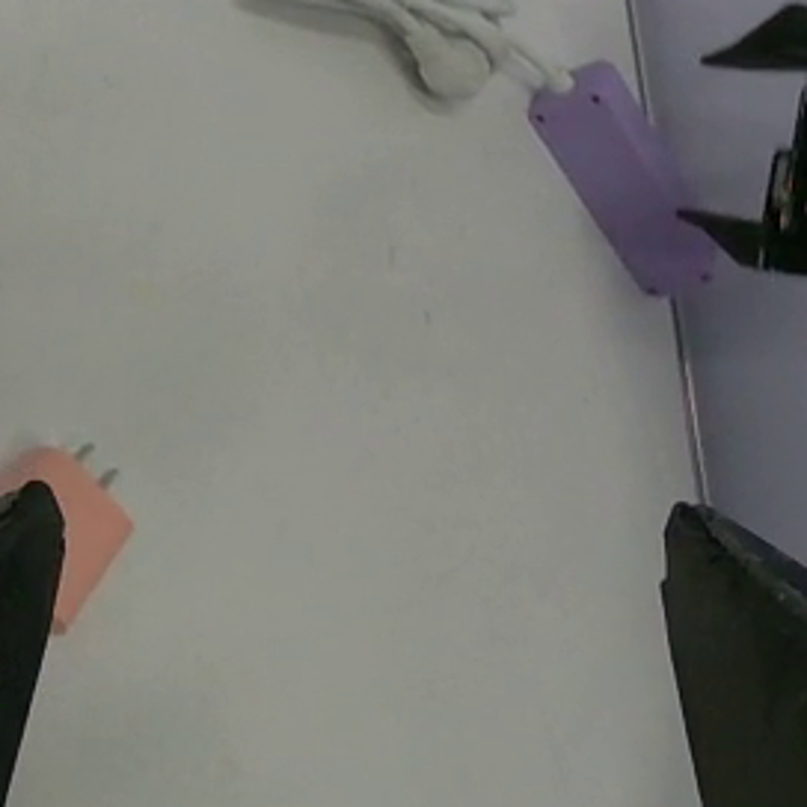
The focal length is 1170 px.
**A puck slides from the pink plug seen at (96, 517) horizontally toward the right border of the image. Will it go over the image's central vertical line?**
Yes

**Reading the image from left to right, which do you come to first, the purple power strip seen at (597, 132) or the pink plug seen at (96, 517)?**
The pink plug

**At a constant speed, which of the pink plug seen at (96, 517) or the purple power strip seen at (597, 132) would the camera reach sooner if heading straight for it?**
The pink plug

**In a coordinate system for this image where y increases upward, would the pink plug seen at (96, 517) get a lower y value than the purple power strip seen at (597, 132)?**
Yes

